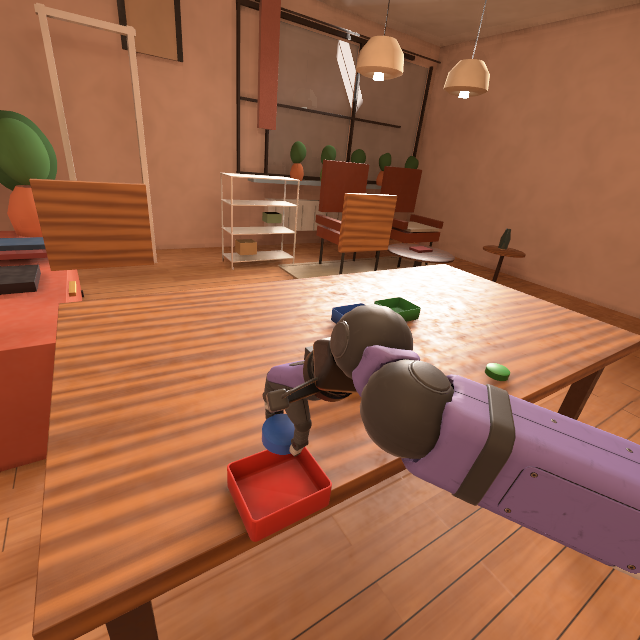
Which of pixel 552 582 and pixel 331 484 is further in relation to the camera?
pixel 552 582

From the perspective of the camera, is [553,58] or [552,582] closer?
[552,582]

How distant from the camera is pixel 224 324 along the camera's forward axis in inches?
41.77

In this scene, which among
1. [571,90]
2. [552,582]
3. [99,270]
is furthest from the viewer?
[571,90]

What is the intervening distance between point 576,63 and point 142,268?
5.187 metres

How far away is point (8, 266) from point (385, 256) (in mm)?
4216

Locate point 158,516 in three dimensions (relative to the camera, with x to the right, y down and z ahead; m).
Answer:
(-0.232, 0.283, 0.503)

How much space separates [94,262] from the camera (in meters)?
1.542

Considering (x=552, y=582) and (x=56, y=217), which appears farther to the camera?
(x=56, y=217)

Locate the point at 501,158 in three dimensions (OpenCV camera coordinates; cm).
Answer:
(242.8, -216.1, 468.2)

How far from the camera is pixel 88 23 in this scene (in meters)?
2.803

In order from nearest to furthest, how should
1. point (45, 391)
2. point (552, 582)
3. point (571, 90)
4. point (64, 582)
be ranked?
point (64, 582) → point (552, 582) → point (45, 391) → point (571, 90)

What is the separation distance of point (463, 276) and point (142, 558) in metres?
1.748

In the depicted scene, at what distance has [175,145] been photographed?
3923 millimetres

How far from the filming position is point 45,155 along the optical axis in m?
2.345

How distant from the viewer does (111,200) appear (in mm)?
1482

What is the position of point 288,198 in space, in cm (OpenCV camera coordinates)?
(-44.1, -169.9, 489.5)

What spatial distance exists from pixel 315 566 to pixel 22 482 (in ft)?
3.759

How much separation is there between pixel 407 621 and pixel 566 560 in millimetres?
666

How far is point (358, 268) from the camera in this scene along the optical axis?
14.058 ft

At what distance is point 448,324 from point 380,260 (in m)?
3.622

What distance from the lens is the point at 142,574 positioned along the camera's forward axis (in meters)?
0.435

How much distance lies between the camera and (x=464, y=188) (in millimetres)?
5202
